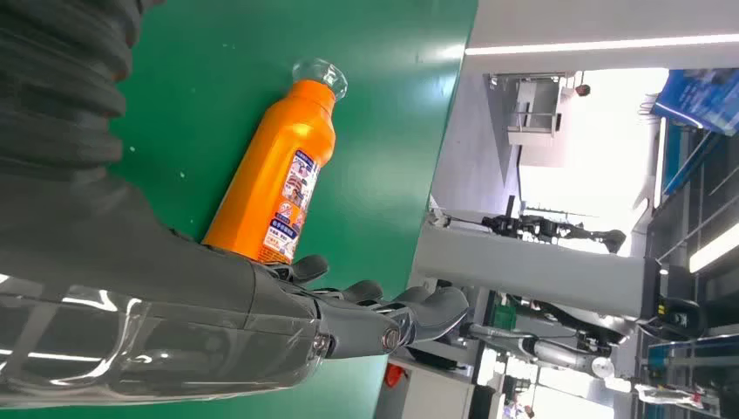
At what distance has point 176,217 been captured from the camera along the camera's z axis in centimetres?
32.6

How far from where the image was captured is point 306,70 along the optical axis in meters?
0.439

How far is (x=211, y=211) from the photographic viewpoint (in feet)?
1.178
